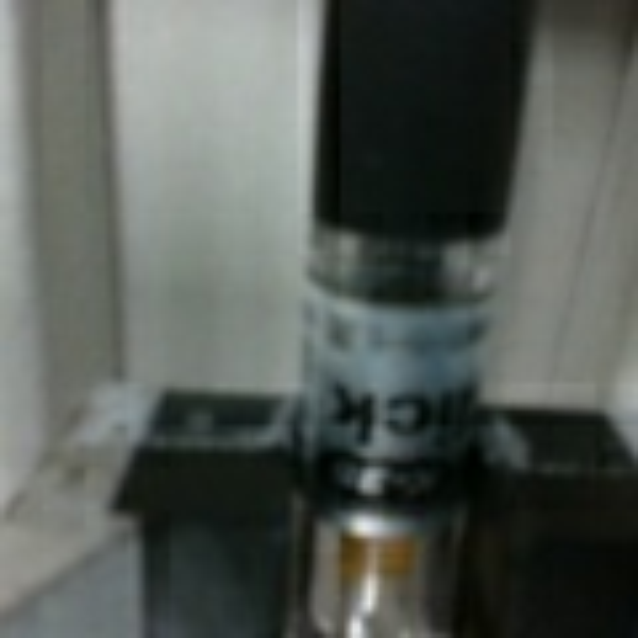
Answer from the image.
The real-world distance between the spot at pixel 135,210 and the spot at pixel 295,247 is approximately 2 cm.
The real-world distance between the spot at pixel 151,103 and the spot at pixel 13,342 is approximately 3 cm.
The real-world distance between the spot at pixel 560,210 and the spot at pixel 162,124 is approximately 4 cm.
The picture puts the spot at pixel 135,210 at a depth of 9 cm.
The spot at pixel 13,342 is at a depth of 8 cm.
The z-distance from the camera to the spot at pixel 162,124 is 8 cm.
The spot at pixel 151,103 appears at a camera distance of 8 cm.
